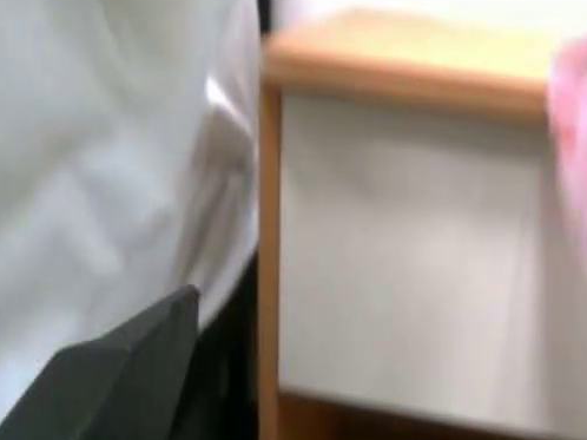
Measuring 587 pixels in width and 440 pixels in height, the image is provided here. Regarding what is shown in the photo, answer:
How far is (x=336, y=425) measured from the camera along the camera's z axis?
607 millimetres

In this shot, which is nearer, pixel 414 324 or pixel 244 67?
pixel 414 324

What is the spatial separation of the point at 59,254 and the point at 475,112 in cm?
19.5

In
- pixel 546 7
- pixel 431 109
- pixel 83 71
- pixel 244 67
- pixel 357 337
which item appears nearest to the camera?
pixel 83 71

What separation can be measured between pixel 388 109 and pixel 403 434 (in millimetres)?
451

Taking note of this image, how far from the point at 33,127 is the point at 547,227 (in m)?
0.25

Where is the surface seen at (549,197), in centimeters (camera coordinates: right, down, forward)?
(13.9, -1.0, 29.7)

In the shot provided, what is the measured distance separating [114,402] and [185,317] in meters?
0.03

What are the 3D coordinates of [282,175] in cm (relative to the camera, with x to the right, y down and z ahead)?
(-0.5, -1.9, 33.8)

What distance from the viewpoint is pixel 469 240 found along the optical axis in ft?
1.03

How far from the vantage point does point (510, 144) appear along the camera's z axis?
0.30 metres

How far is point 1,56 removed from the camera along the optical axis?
0.531 ft

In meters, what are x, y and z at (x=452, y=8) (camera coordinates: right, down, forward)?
(0.165, -0.164, 0.592)

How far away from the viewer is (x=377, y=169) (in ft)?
1.05

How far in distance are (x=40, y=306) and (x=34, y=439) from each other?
0.350 ft

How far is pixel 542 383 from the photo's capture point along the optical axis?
323 mm

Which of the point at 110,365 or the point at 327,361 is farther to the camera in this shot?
the point at 327,361

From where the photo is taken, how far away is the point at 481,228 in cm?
31.2

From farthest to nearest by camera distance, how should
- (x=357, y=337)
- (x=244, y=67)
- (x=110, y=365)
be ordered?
(x=244, y=67)
(x=357, y=337)
(x=110, y=365)

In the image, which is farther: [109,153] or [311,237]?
[311,237]

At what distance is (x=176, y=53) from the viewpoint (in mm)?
195

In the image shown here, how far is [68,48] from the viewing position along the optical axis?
17.9 centimetres

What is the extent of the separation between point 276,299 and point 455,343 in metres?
0.11
